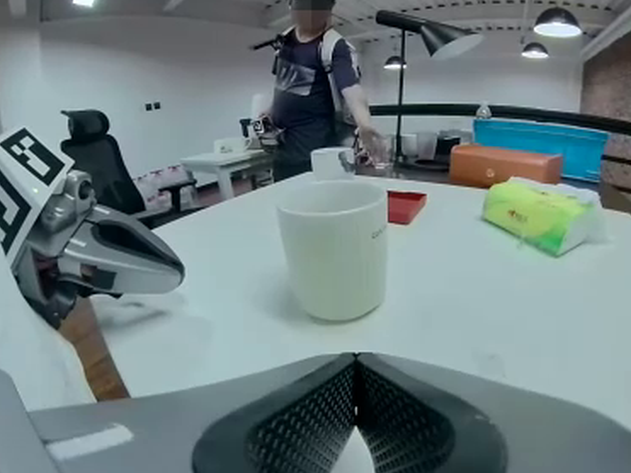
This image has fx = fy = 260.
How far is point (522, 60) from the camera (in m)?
4.245
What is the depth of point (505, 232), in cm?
33.4
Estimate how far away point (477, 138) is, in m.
0.757
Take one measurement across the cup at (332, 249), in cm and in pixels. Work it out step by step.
True span ≈ 12.4 cm
Opposite edges: (332, 181), (332, 320)
Span in pixels = 320 − 181 = 139 px
